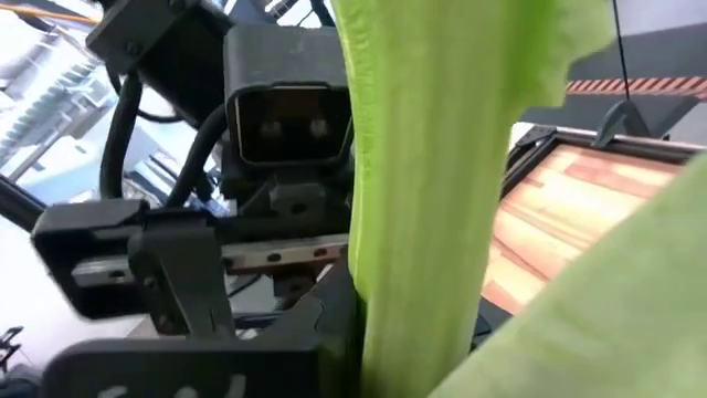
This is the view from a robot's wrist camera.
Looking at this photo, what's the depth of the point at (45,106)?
Roughly 3.937 metres
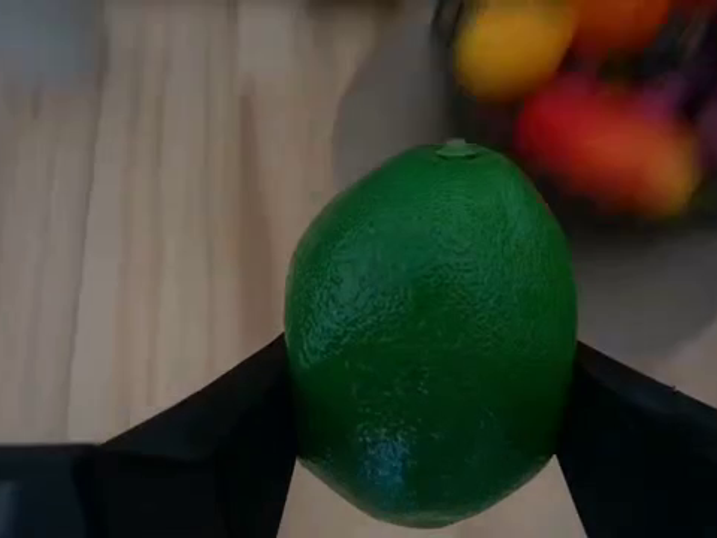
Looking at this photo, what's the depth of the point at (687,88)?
Roughly 0.313 metres
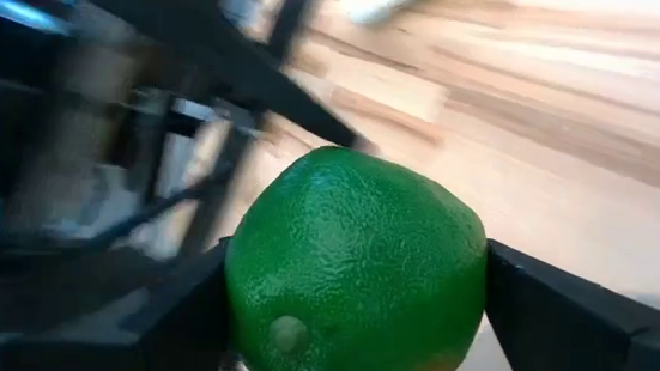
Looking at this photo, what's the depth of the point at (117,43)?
Roughly 0.120 metres
